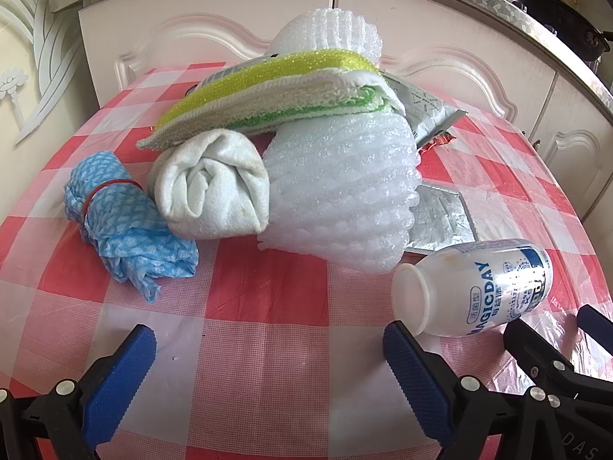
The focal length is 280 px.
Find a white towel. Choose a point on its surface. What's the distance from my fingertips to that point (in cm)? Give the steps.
Where the fingertips would meet: pixel (271, 321), depth: about 13.1 cm
White towel: pixel (208, 185), depth: about 8.2 cm
Forward = object depth - fingertip depth = 8.2 - 13.1 = -4.9 cm
Right of the fingertips: about -1.9 cm
Down from the fingertips: about -5.4 cm
Distance = sqrt(forward^2 + right^2 + down^2) = sqrt((-4.9)^2 + (-1.9)^2 + (-5.4)^2) = 7.5 cm
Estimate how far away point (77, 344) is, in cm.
10.7
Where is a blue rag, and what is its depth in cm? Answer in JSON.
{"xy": [125, 228], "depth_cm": 10.1}
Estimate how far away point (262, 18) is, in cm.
28.2
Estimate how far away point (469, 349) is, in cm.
10.8
